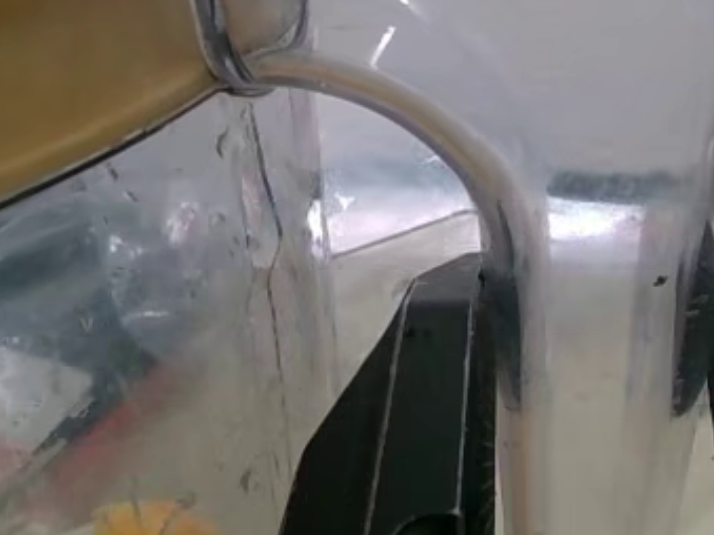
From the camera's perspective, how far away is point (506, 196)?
0.082 metres

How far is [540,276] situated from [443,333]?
0.014m

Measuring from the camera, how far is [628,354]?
0.086 meters

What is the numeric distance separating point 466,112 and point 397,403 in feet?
0.104

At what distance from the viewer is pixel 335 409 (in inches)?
2.74

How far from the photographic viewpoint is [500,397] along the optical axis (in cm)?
9.1

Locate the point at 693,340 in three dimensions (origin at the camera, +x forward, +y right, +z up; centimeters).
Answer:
(8.6, 3.7, -0.8)

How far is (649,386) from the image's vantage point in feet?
0.289

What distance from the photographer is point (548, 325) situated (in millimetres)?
84

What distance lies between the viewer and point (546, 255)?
8.1cm

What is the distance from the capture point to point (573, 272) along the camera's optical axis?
3.18 inches

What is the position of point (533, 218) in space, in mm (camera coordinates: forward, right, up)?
(81, 18, 5)

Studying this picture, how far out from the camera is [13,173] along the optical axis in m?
0.077

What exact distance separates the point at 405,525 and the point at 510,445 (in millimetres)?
37

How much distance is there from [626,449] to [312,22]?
0.191ft

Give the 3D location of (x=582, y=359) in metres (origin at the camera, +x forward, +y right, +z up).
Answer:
(0.086, 0.024, -0.010)
